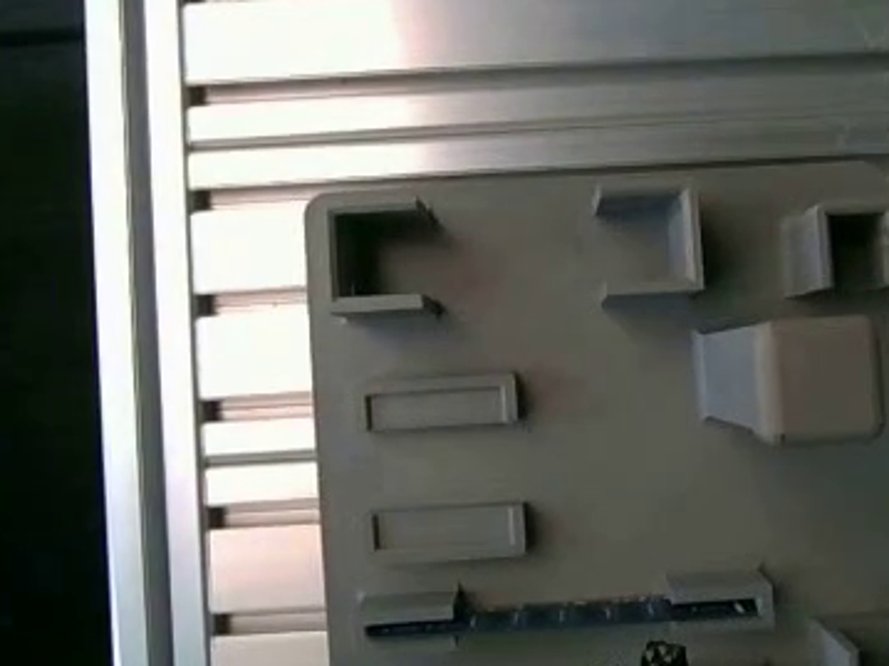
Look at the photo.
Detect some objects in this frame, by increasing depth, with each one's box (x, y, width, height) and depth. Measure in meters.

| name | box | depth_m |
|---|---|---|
| gray plastic block | [693, 317, 191, 126] | 0.226 |
| gray plastic block | [357, 584, 104, 45] | 0.339 |
| gray plastic block | [666, 569, 109, 65] | 0.342 |
| gray plastic block | [369, 503, 158, 61] | 0.352 |
| gray plastic block | [327, 193, 114, 126] | 0.353 |
| gray plastic block | [362, 374, 158, 59] | 0.353 |
| gray plastic block | [592, 181, 114, 124] | 0.362 |

